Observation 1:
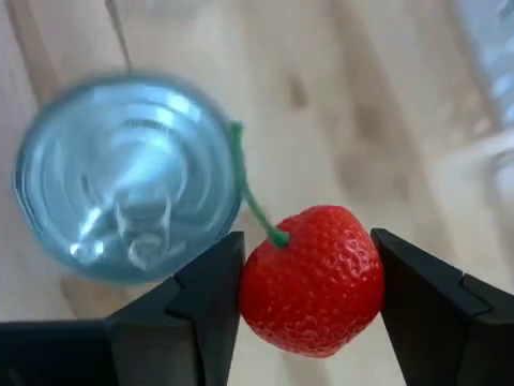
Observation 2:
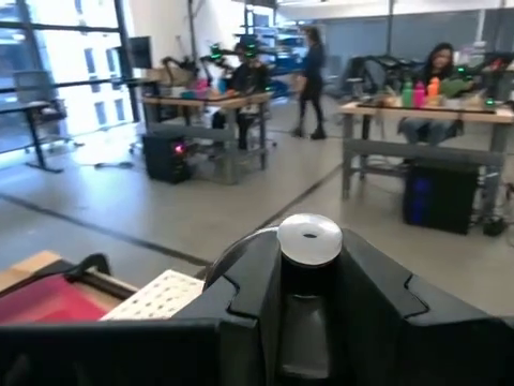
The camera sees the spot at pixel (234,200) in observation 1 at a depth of 15 centimeters.
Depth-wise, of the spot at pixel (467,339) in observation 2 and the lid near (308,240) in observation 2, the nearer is the spot at pixel (467,339) in observation 2.
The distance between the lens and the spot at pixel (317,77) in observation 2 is 486 centimeters.
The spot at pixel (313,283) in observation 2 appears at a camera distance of 9 centimeters.
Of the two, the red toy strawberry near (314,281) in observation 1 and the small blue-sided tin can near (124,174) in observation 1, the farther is the small blue-sided tin can.
